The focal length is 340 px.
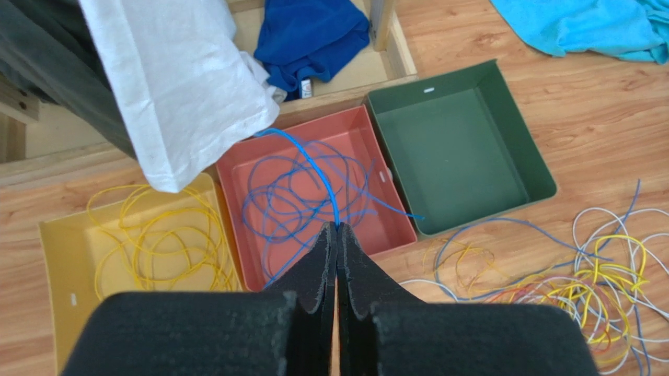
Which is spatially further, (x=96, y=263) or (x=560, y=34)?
(x=560, y=34)

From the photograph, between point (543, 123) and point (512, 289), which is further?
point (543, 123)

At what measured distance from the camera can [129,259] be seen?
434 millimetres

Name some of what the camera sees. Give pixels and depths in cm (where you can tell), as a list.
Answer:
- yellow tray (58, 259): 38.5 cm
- blue cable (318, 173)
- red tray (396, 223): 44.3 cm

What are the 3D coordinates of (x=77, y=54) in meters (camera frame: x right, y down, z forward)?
(-0.165, -0.086, 0.212)

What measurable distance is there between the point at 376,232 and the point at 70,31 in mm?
357

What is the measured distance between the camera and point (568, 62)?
52.6cm

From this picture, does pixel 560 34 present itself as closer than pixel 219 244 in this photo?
No

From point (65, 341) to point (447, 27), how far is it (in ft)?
2.150

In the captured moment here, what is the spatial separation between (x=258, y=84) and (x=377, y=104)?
214 millimetres

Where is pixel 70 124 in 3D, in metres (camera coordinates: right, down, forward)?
(-0.384, -0.096, 0.479)

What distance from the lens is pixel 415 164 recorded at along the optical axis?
0.475 metres

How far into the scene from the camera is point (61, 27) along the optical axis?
20.7cm

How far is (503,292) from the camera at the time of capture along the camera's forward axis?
1.402 ft

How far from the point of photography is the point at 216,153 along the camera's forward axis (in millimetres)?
292

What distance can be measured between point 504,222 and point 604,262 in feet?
0.454

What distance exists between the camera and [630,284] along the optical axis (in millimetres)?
435

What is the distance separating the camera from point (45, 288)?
0.424 metres
